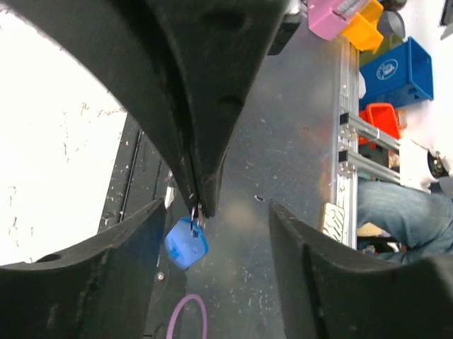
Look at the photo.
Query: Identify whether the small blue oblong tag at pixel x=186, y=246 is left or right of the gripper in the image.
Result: left
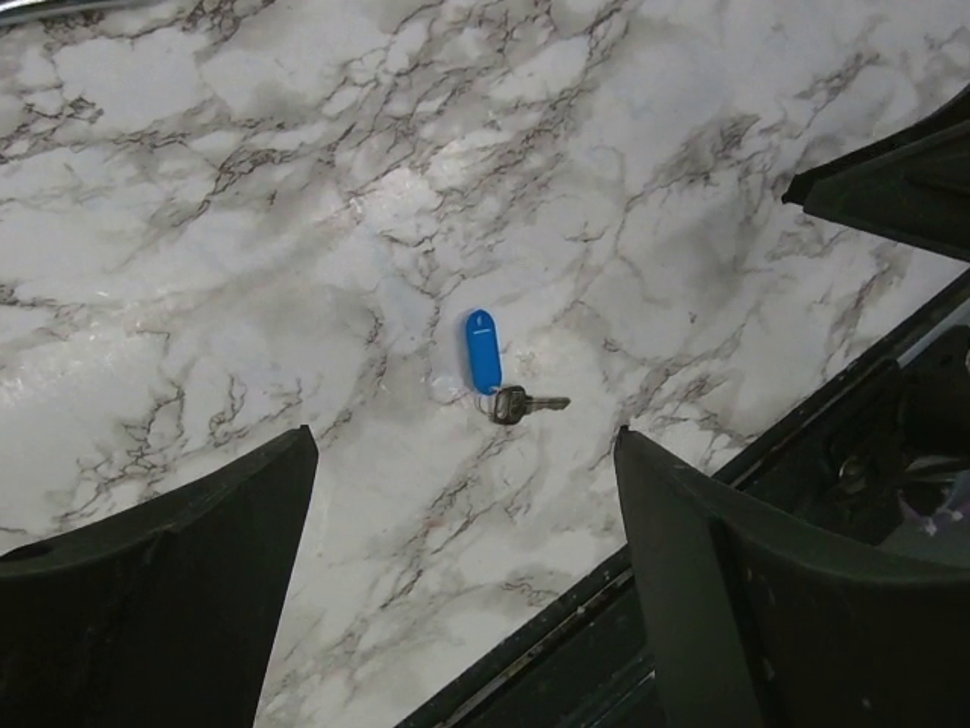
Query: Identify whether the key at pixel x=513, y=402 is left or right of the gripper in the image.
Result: right
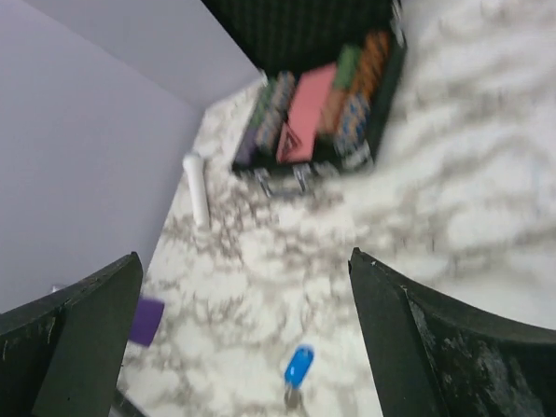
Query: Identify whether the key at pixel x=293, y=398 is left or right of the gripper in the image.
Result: right
